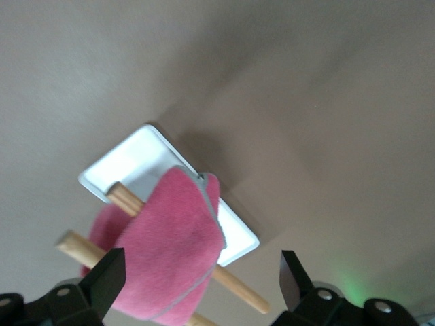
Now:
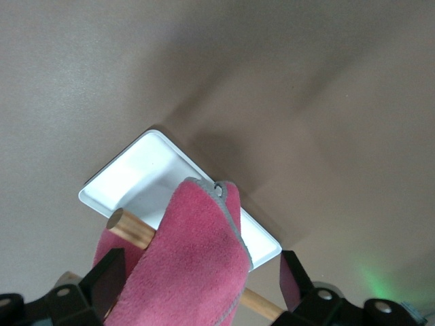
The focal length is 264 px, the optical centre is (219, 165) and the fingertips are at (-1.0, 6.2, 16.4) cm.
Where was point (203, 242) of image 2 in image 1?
[183, 216]
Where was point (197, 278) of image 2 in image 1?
[176, 245]
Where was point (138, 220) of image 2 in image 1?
[130, 192]
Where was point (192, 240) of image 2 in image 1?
[174, 213]
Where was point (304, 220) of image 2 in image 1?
[280, 216]
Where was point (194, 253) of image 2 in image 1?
[174, 224]
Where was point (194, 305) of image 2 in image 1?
[172, 268]
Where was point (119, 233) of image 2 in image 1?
[114, 200]
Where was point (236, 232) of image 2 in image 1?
[212, 213]
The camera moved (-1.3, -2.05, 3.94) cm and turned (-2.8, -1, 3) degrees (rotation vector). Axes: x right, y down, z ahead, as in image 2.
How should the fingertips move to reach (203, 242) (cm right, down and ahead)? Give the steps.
Match in image 1: (183, 216)
Lens distortion: small
Corrected for the turn = (183, 216) rotated by (2.8, 1, -3) degrees = (190, 204)
Disparity in y = 204 - 242 = -38 px
Pixels from centre = 204 - 165 = 39 px
Depth = (focal length × move down - pixels from centre × move ahead) / disparity = (264 × (-2.05) - 39 × 3.94) / (-38) = (-541.2 - 153.66) / (-38) = -694.86 / (-38) = 18.3 cm
Right of the camera = (x - centre x) × depth / focal length = (203 - 219) × 18.3 / 264 = -1.1 cm
Down from the camera = (y - centre y) × depth / focal length = (242 - 165) × 18.3 / 264 = 5.3 cm
Offset = (right, down, depth) - fingertips = (-1.1, 5.3, 18.3) - (-1.0, 6.2, 16.4) = (-0.1, -0.9, 1.9) cm
Would closing now pinch that exact spot? no
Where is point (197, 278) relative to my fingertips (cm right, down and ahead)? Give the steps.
Match in image 1: (176, 245)
Lens distortion: small
Corrected for the turn = (176, 245) rotated by (2.8, 1, -3) degrees = (185, 233)
Disparity in y = 233 - 278 = -45 px
Pixels from centre = 233 - 165 = 68 px
Depth = (focal length × move down - pixels from centre × move ahead) / disparity = (264 × (-2.05) - 68 × 3.94) / (-45) = (-541.2 - 267.92) / (-45) = -809.12 / (-45) = 18.0 cm
Right of the camera = (x - centre x) × depth / focal length = (197 - 219) × 18.0 / 264 = -1.5 cm
Down from the camera = (y - centre y) × depth / focal length = (278 - 165) × 18.0 / 264 = 7.7 cm
Offset = (right, down, depth) - fingertips = (-1.5, 7.7, 18.0) - (-1.0, 6.2, 16.4) = (-0.5, 1.5, 1.6) cm
Would closing now pinch that exact spot? maybe
